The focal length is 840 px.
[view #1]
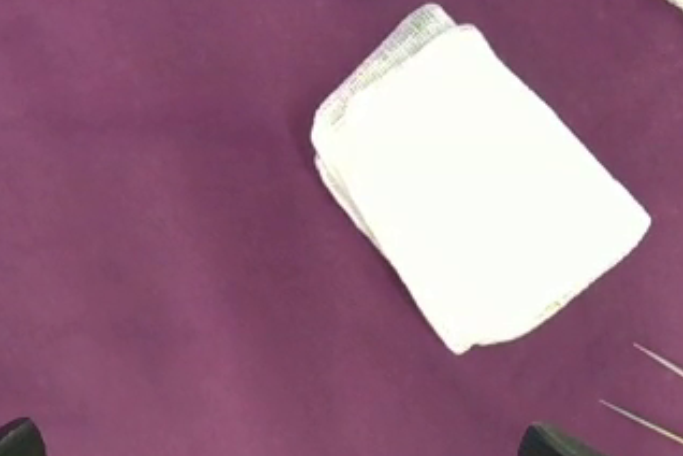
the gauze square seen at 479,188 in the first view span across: 5 cm.
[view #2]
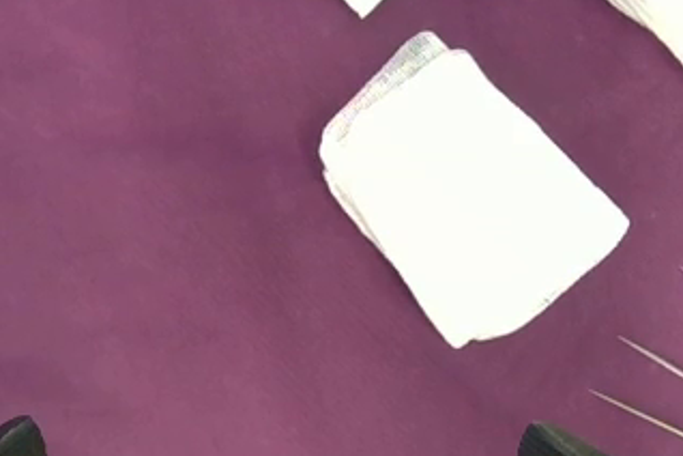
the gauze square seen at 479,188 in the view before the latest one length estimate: 7 cm.
